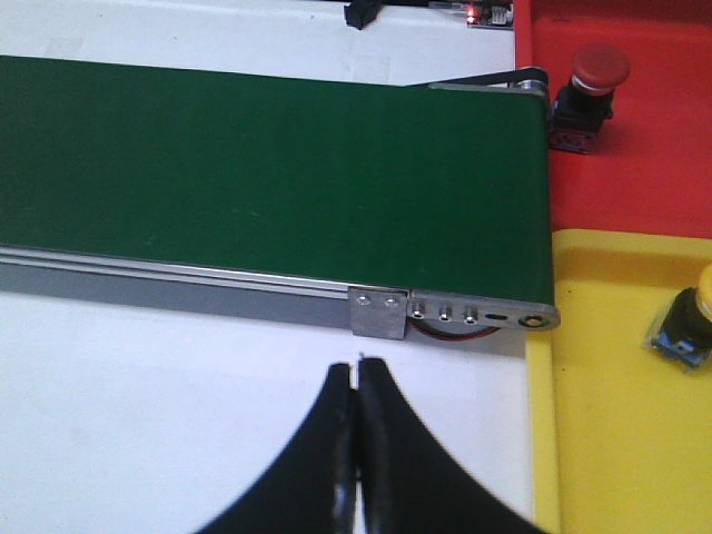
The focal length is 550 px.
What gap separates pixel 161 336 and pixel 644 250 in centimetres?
31.6

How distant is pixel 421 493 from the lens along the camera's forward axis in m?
0.068

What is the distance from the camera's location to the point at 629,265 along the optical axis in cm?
35.6

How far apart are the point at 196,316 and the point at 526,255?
0.216 metres

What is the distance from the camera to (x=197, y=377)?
350 mm

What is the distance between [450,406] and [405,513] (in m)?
0.284

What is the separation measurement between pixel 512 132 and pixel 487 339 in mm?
133

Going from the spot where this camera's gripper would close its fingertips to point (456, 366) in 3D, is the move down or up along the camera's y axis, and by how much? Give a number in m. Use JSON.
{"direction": "down", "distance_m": 0.039}

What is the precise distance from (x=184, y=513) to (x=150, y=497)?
0.022 meters

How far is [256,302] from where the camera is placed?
374 millimetres

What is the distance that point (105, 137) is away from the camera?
35.6 cm

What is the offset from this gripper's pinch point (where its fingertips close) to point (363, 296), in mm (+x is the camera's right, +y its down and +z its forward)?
(3, -8, 188)

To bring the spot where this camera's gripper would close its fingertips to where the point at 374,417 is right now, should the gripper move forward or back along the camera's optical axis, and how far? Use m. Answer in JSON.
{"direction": "back", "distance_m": 0.028}

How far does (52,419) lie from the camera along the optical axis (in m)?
0.340

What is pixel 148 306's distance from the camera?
0.375 metres

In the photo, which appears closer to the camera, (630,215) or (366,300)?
(366,300)

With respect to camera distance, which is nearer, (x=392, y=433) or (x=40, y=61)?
(x=392, y=433)

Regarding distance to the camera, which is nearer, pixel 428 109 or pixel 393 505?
pixel 393 505

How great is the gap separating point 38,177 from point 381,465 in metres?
0.341

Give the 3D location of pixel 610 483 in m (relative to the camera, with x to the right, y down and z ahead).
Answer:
(0.144, 0.128, 0.309)

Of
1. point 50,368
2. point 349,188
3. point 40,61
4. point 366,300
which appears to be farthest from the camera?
point 40,61

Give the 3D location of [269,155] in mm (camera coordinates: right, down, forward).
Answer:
(-52, -62, 344)

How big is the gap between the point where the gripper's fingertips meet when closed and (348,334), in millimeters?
245

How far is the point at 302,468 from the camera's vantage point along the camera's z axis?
74 mm

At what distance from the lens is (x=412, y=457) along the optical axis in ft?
0.251

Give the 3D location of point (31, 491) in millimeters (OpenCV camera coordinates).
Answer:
(-186, 138, 320)

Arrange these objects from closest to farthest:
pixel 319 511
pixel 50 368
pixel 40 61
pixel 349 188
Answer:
1. pixel 319 511
2. pixel 349 188
3. pixel 50 368
4. pixel 40 61
